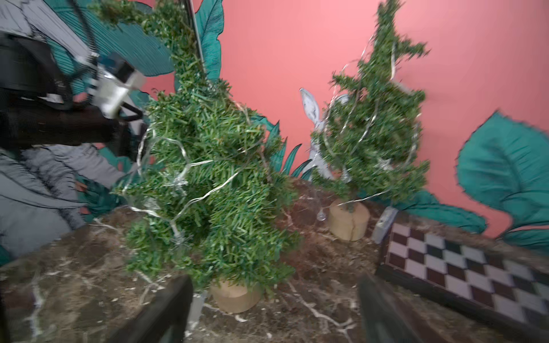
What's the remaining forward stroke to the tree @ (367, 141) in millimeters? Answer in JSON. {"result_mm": 271}
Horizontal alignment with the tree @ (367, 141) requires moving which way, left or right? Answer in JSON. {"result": "right"}
